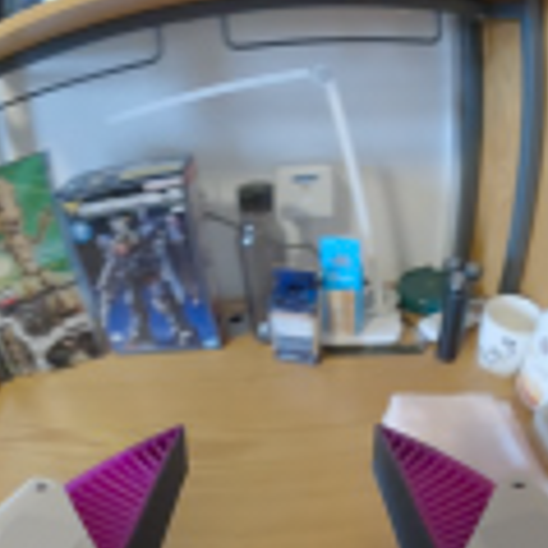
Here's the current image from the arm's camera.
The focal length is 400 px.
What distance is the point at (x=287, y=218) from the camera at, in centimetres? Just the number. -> 67.9
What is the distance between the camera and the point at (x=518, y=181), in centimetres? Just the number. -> 48.8
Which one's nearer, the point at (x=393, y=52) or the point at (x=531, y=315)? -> point at (x=531, y=315)
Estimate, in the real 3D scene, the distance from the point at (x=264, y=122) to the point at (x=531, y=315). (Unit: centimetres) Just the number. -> 52.6
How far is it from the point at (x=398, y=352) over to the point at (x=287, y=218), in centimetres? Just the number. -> 28.6
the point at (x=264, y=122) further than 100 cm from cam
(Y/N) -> N.
